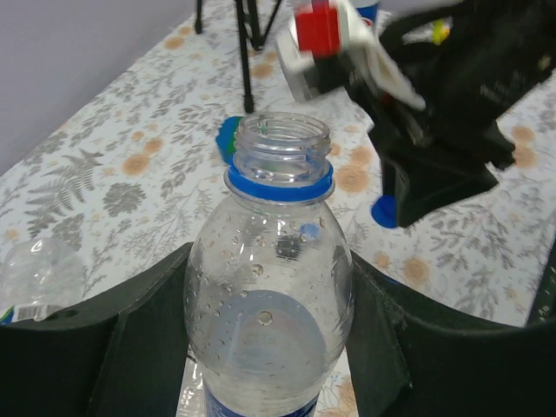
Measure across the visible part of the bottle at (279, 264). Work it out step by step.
Actual size: about 5.5 cm
Edges: (188, 264), (351, 264)
Size in pixels = 351 - 188 = 163 px
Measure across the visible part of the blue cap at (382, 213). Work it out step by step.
Actual size: about 2.6 cm
Edges: (382, 196), (383, 226)
Size in pixels = sqrt((383 - 382)^2 + (226 - 196)^2) = 30 px
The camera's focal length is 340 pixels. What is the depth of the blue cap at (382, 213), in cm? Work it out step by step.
Depth = focal length * actual size / size in pixels = 340 * 2.6 / 30 = 29.5 cm
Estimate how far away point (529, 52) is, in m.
0.161
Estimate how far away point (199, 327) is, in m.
0.110
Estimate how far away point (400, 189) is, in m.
0.243
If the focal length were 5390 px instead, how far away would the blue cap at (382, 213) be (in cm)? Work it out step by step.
Depth = focal length * actual size / size in pixels = 5390 * 2.6 / 30 = 467.1 cm
